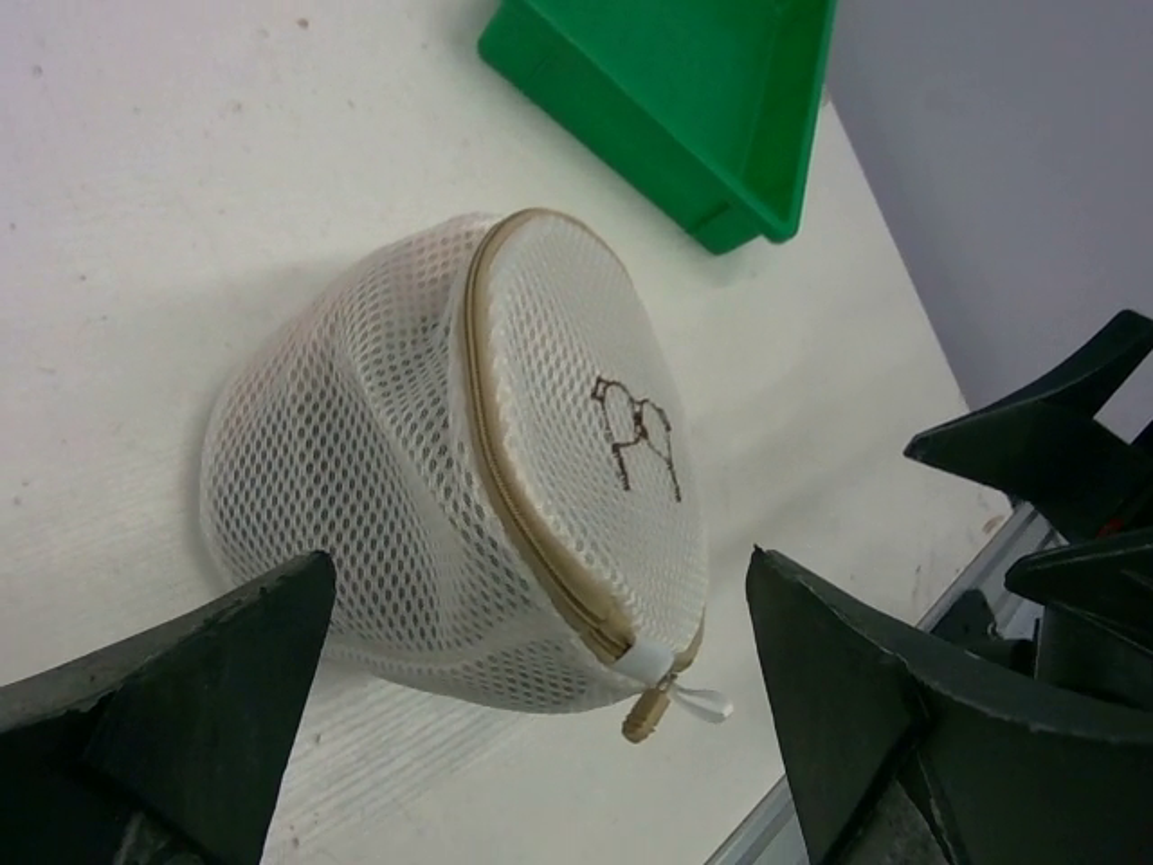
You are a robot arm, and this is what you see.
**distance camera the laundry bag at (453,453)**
7.4in

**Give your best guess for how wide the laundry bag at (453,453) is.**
7.1in

